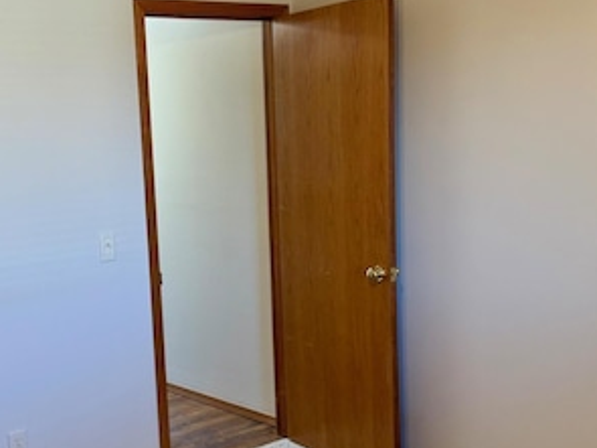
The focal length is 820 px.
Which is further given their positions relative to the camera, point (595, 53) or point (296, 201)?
point (296, 201)

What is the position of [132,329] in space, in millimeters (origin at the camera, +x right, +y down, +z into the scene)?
(-688, 436, 3328)

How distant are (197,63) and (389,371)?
1.92 meters

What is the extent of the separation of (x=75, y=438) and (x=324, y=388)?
1147 millimetres

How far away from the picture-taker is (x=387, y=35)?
3.26 m

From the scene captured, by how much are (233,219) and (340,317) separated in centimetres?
94

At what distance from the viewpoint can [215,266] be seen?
14.5 feet

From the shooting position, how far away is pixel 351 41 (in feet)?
11.1

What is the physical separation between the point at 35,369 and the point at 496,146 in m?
1.94

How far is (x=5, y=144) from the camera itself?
2.89 m

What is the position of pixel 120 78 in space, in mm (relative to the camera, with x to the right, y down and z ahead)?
(-710, -580, 3229)

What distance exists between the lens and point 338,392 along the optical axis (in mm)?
3632

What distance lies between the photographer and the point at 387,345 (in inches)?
133

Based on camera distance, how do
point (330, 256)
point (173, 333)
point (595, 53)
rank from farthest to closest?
point (173, 333), point (330, 256), point (595, 53)

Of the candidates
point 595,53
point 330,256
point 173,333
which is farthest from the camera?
point 173,333

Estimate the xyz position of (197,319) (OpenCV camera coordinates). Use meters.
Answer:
(-0.57, 0.54, 4.59)

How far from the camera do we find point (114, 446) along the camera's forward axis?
329 cm

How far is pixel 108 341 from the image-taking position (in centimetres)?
325

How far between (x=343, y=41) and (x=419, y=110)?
0.42 metres

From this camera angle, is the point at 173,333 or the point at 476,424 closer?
the point at 476,424

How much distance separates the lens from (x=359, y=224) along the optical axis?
343 centimetres

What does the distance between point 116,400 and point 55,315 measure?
473mm
